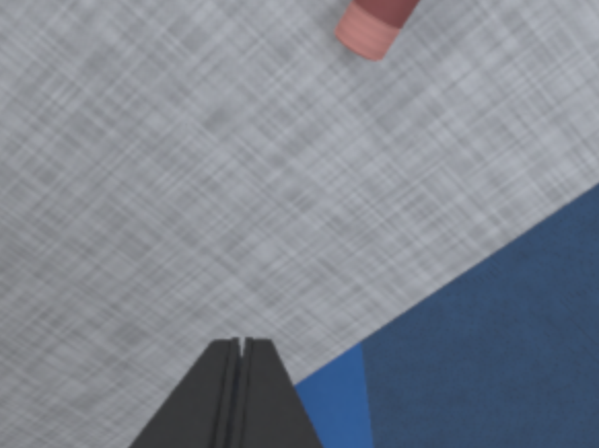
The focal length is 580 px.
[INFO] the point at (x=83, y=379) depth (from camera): 0.28 m.
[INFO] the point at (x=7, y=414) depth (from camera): 0.29 m.
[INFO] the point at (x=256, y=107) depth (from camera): 0.20 m.
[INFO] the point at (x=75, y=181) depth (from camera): 0.22 m.
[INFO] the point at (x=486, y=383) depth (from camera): 1.70 m.
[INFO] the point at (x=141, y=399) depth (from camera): 0.29 m.
